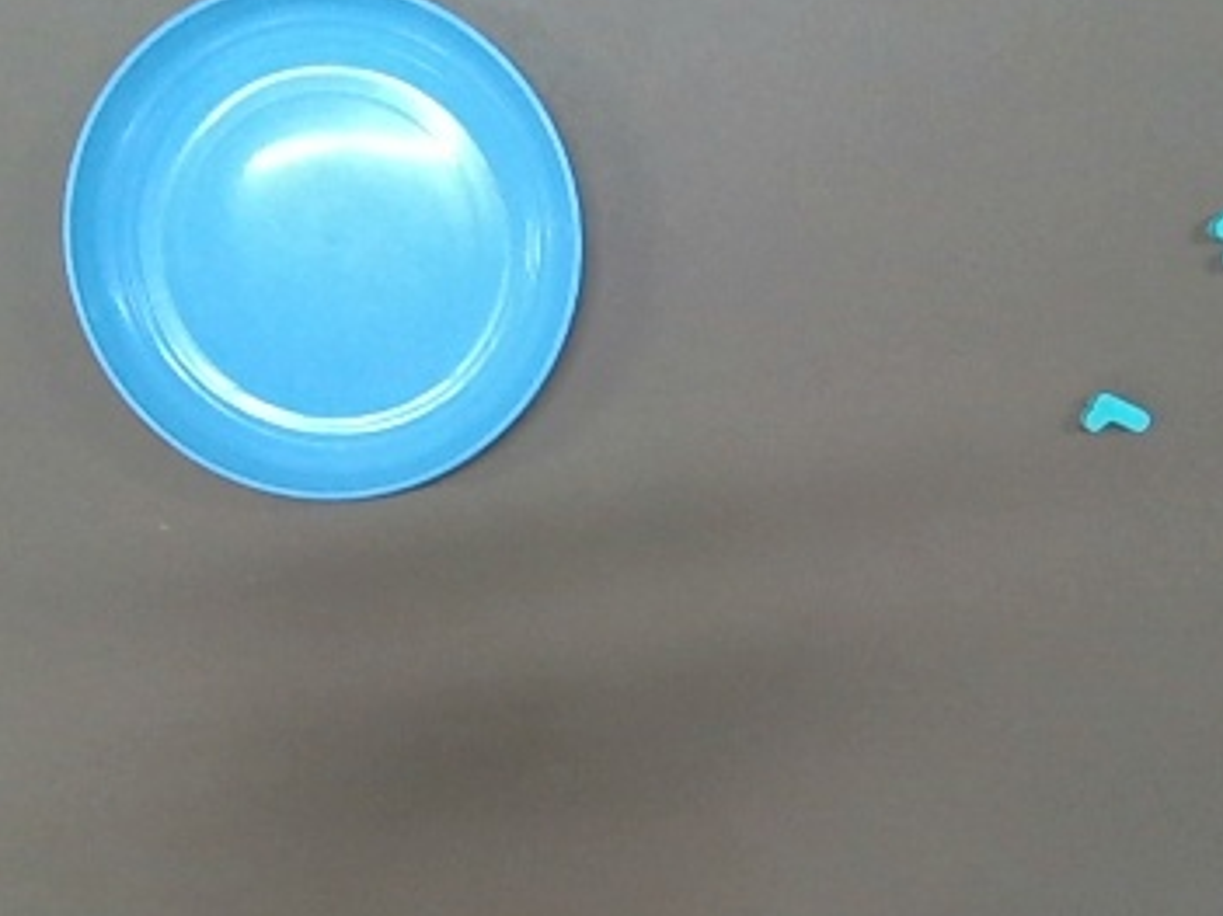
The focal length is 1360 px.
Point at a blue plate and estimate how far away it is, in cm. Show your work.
Position in the image: (325, 238)
Endpoints: (67, 236), (580, 236)
Apparent size = 580 - 67 = 513 px
True size ~ 19.7 cm
Distance = focal length * true size / apparent size = 1360 * 19.7 / 513 = 52.2 cm
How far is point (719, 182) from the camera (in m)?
0.538
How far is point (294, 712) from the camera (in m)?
0.580
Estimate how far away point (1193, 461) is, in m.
0.568
